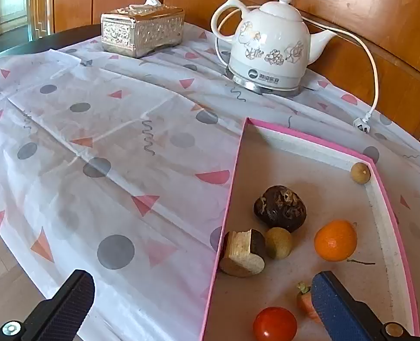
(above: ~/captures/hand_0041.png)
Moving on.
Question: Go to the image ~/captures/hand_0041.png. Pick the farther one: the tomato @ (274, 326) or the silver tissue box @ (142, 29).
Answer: The silver tissue box

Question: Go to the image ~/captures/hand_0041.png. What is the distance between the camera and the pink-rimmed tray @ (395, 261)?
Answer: Roughly 0.211 meters

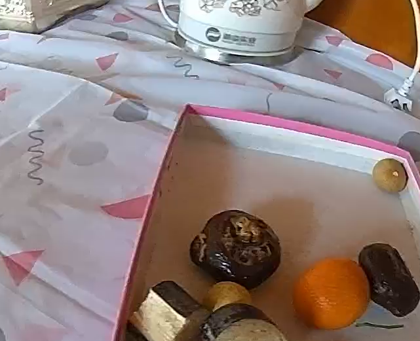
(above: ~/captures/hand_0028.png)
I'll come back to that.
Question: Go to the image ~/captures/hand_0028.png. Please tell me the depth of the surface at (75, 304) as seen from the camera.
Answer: Roughly 0.196 meters

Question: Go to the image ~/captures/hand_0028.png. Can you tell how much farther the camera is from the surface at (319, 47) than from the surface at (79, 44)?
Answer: Roughly 0.071 meters

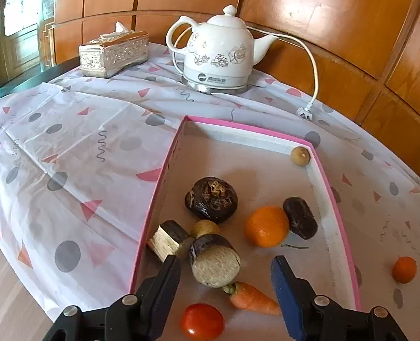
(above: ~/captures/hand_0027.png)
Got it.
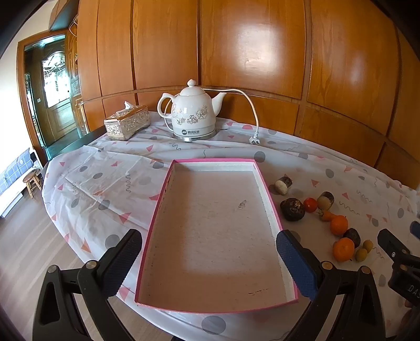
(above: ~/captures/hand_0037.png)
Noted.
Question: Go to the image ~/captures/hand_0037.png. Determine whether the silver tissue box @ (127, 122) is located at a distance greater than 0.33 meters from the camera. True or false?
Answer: True

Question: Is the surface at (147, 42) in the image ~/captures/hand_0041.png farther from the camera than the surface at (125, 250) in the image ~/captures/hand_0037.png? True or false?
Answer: True

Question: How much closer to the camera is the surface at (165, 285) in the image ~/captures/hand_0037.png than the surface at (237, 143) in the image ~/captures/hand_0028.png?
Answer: 0.145 meters

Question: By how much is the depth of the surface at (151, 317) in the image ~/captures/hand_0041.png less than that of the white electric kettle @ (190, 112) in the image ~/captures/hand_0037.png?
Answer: 0.284 meters

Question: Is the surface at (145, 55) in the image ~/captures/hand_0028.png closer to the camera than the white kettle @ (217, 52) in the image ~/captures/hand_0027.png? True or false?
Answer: False

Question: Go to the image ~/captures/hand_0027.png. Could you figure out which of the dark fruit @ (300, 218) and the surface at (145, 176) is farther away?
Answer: The surface at (145, 176)

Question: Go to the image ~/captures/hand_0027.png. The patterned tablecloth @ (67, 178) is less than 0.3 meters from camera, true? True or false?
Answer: True

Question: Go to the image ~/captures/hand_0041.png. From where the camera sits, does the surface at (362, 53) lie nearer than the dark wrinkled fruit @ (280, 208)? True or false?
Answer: False

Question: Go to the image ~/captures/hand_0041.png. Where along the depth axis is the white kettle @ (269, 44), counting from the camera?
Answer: Roughly 0.411 meters

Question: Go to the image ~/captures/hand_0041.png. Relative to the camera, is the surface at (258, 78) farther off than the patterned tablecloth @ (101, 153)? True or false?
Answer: True

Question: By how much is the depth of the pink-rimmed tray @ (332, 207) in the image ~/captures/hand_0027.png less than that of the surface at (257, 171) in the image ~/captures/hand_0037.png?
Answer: 0.127 meters

